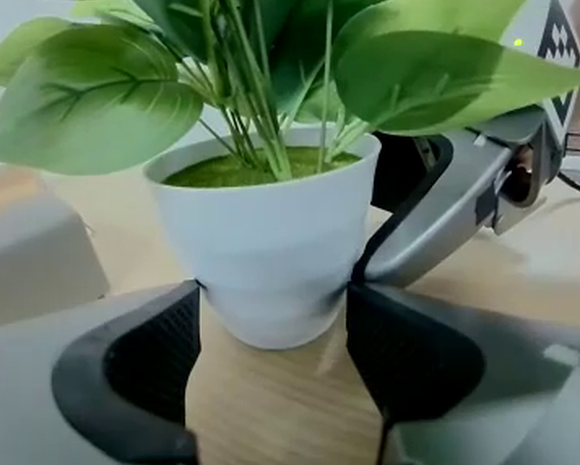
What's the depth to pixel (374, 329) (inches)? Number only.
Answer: 4.3
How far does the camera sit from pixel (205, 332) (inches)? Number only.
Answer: 4.7
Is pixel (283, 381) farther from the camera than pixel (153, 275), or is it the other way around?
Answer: pixel (153, 275)
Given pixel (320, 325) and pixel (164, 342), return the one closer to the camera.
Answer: pixel (164, 342)
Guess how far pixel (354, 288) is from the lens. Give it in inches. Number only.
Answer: 4.6
